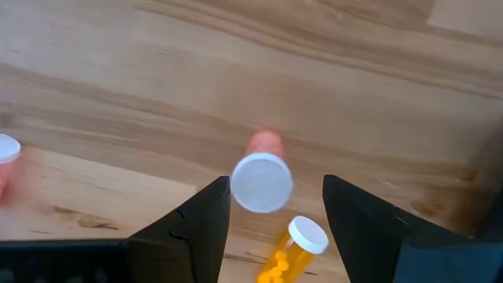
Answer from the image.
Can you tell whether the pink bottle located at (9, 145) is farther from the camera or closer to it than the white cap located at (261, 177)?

farther

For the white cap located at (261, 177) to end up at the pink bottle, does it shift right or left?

left

